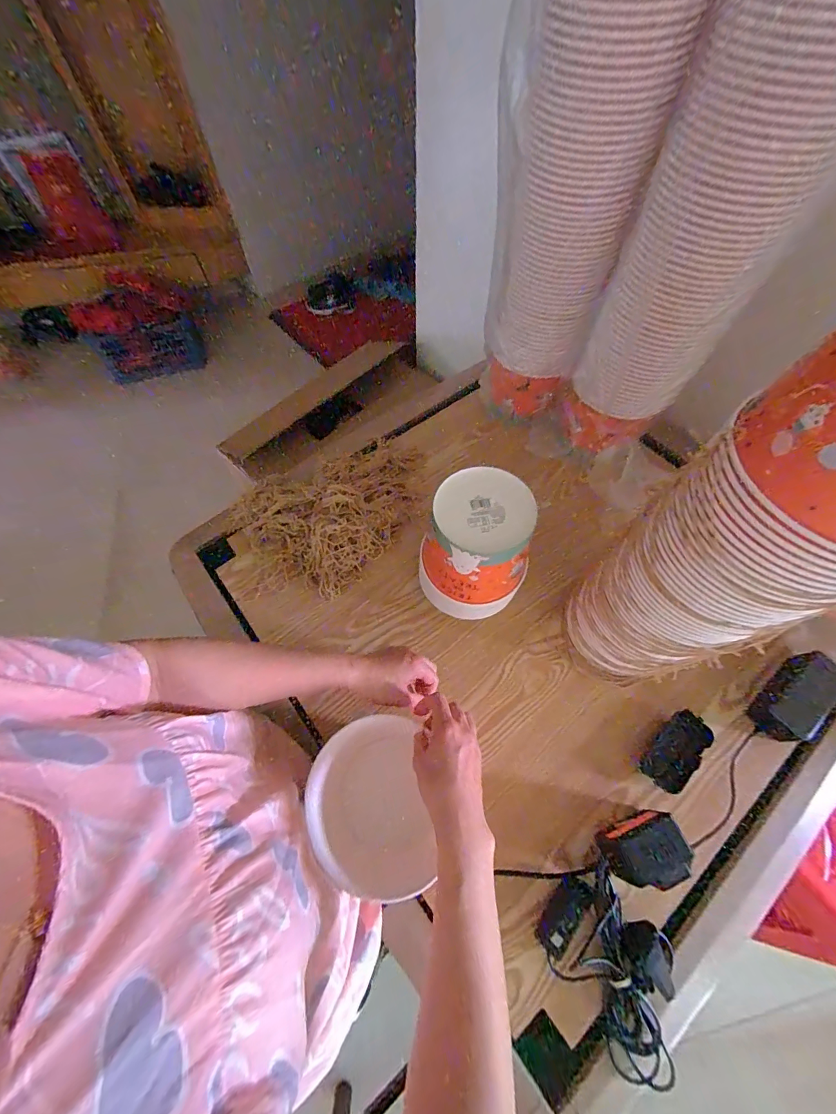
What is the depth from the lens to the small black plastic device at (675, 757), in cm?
53.5
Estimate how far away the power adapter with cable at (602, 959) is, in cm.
42.9
